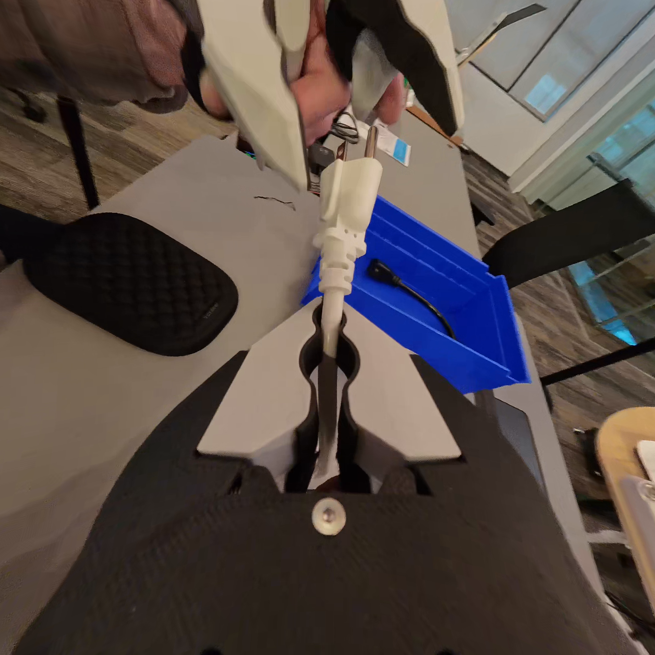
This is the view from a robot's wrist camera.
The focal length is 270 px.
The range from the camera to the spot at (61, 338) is 9.6 in.
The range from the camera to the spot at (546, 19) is 127.3 in.
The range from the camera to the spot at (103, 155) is 51.1 in.
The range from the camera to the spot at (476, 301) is 19.2 in.
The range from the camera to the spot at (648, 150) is 149.3 in.
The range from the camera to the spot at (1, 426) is 7.9 in.
